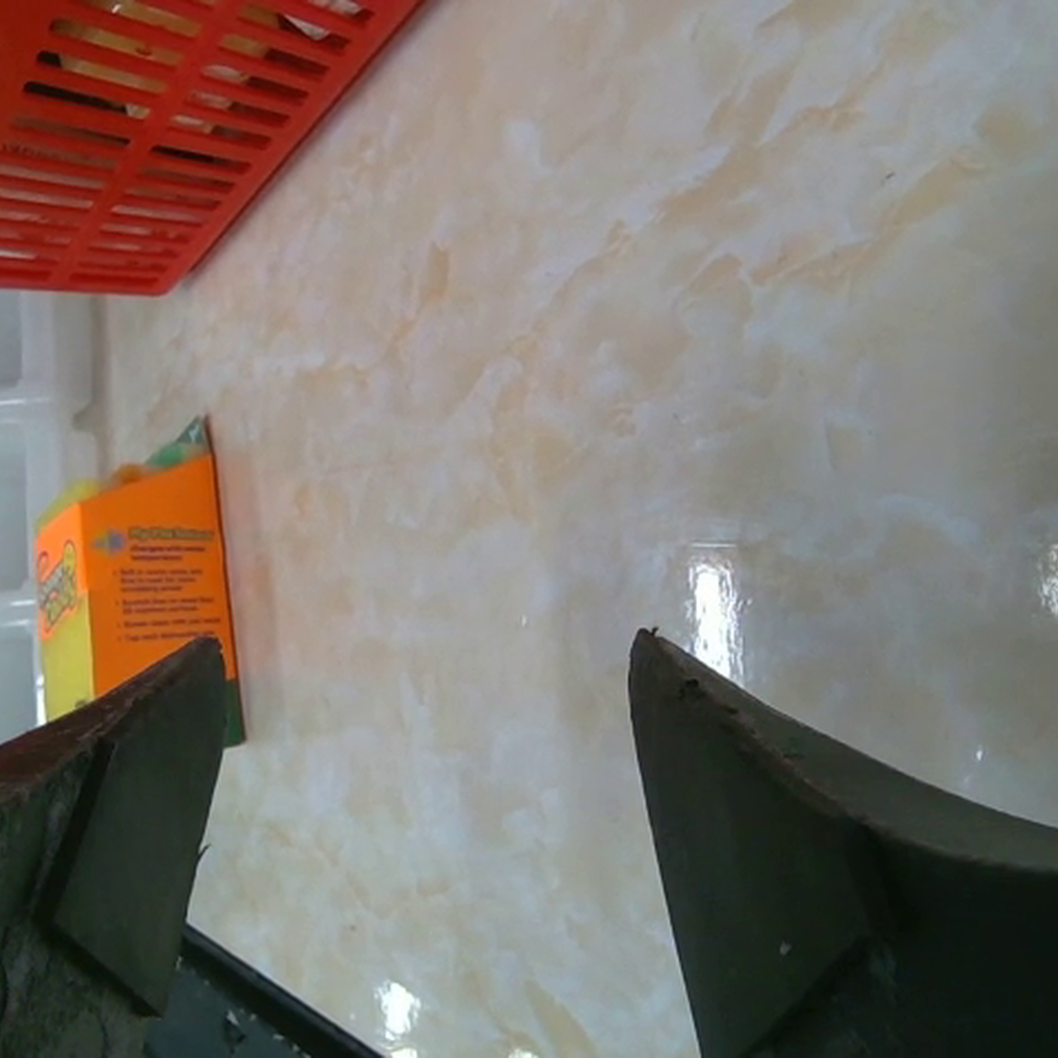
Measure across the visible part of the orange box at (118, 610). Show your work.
Actual span ≈ 8.8 cm
Edges: (38, 619), (227, 598)
Span in pixels = √((227 - 38)² + (619 - 598)²) = 190 px
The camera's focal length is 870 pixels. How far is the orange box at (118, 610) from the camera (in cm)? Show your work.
Depth = focal length × actual span / span in pixels = 870 × 8.8 / 190 = 40.3 cm
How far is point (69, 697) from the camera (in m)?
0.375
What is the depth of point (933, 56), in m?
0.173
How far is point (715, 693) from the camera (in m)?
0.114
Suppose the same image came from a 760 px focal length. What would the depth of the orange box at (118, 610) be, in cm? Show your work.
Depth = focal length × actual span / span in pixels = 760 × 8.8 / 190 = 35.2 cm
